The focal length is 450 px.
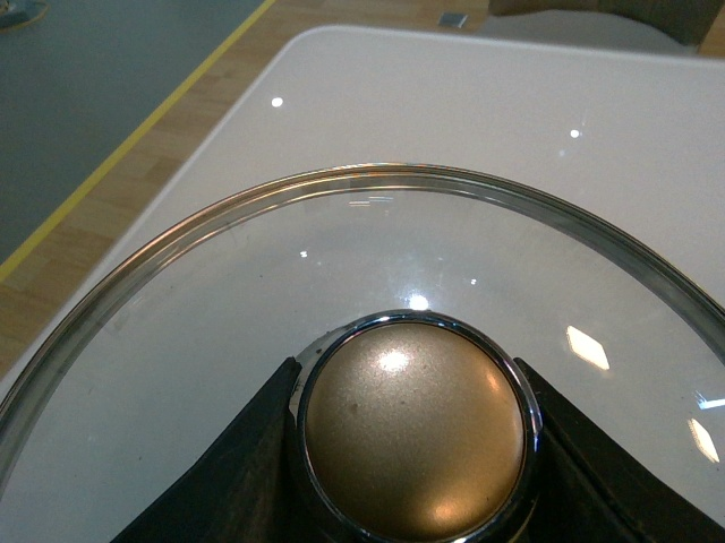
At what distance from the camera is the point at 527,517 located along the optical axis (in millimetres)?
73

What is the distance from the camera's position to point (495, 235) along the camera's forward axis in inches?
7.64

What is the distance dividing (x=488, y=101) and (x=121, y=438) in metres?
0.377

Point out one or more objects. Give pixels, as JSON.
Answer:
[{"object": "glass lid", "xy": [374, 182]}]

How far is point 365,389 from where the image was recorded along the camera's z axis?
0.267 feet

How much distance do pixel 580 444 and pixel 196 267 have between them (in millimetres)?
152

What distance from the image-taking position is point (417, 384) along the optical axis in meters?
0.082

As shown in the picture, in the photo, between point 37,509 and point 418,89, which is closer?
point 37,509

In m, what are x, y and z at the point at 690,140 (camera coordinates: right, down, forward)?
(0.256, -0.107, 0.348)

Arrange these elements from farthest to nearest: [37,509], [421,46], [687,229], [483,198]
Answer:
[421,46] → [687,229] → [483,198] → [37,509]

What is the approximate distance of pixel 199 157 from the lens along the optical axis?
38.0 centimetres

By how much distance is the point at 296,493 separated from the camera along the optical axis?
3.04 inches

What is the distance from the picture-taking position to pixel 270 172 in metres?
0.362

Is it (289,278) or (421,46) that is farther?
(421,46)

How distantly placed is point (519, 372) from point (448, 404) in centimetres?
1.6

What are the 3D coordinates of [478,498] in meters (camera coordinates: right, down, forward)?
(0.019, 0.035, 0.071)

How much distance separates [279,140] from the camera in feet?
1.274

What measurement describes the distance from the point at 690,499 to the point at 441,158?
267 millimetres
